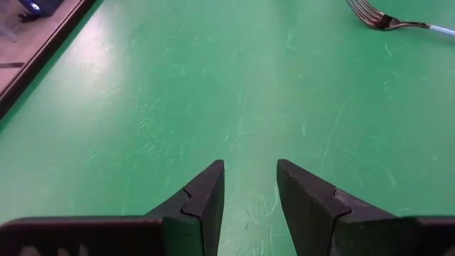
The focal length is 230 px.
Given the gripper's current pointing direction, how far ahead of the fingertips is the handle seen at (434, 28) (inches)?
6.5 inches
Going 10 inches along the direction the fingers point: short of the metal-tined fork seen at (381, 21) still?
No
How far should you strafe to line up with the handle seen at (434, 28) (inches)?
8.0 inches to the right
For alignment with the metal-tined fork seen at (381, 21), would you move the gripper left or right?
Right
From the hand camera, give the metal-tined fork seen at (381, 21)'s vertical offset from the gripper centerline. (in inches)
3.3 inches up
For the tool to point directly at the handle seen at (434, 28), does it move up or down in the camera picture?
Up
